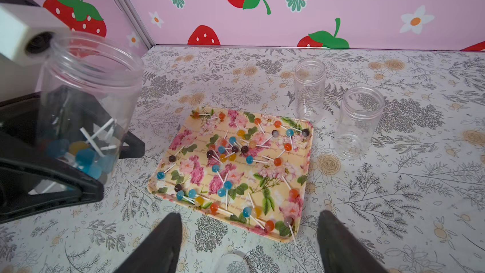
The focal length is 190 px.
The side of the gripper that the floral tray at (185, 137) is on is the left.
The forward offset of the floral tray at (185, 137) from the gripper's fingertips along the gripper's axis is 32.2 cm.
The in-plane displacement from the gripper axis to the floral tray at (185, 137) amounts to 15.3 cm to the left and 15.9 cm down.
